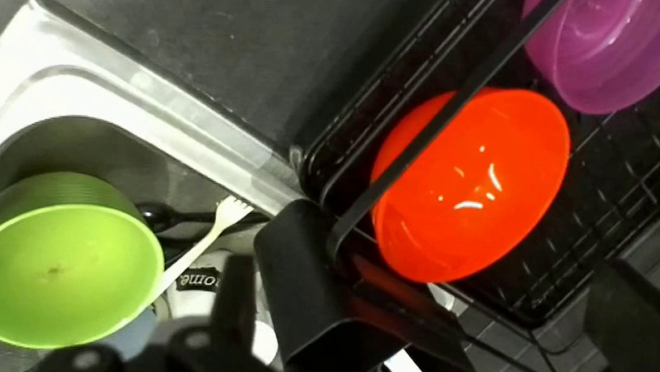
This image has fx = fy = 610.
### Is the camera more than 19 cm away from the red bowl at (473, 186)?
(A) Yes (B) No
A

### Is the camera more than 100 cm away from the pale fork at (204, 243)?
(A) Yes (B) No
B

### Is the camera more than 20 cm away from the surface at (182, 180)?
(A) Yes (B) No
A

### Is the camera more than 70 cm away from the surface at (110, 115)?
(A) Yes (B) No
B

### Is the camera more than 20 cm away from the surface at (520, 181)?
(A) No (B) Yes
B

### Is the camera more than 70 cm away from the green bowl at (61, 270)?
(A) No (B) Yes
A

